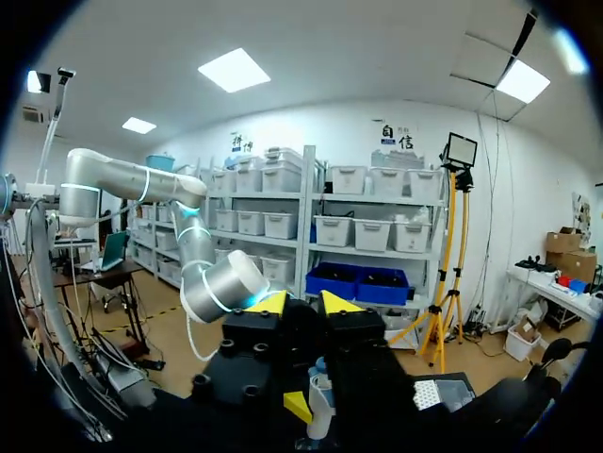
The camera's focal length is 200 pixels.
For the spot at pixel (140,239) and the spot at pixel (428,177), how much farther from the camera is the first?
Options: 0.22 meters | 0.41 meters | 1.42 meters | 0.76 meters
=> 1.42 meters
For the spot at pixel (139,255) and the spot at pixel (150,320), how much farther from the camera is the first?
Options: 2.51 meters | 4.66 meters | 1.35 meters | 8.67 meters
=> 1.35 meters
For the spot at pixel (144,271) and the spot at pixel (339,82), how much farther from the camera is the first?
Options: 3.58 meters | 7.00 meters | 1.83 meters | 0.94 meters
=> 0.94 meters
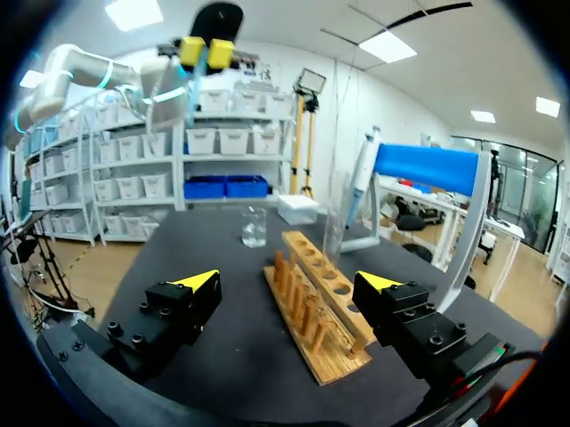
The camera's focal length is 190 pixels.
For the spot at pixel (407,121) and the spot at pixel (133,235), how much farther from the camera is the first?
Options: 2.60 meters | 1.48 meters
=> 1.48 meters
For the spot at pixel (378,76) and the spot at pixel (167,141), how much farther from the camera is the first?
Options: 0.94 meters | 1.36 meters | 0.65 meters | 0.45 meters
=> 0.94 meters
